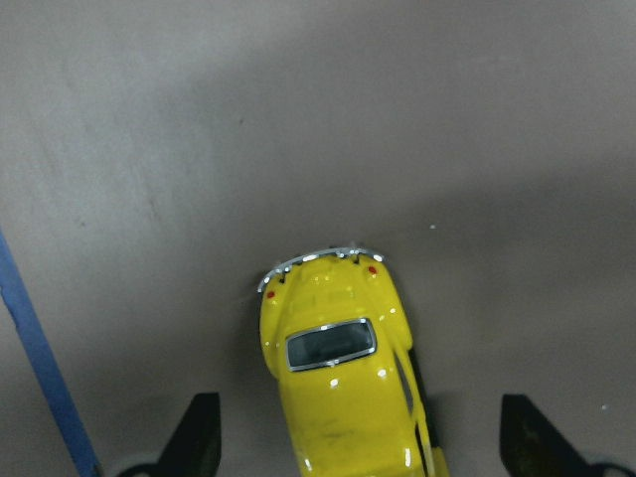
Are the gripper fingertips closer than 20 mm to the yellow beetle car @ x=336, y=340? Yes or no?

No

